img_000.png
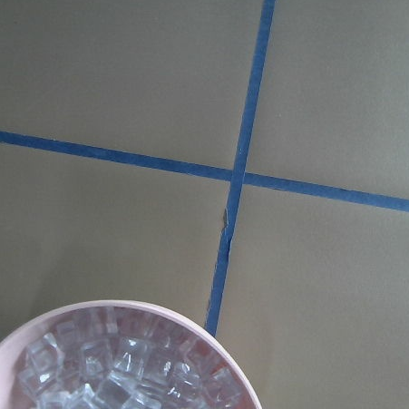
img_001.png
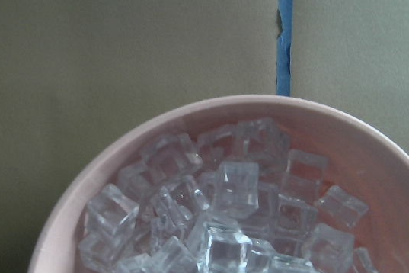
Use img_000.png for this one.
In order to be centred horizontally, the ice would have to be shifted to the right.
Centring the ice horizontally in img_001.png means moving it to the left.
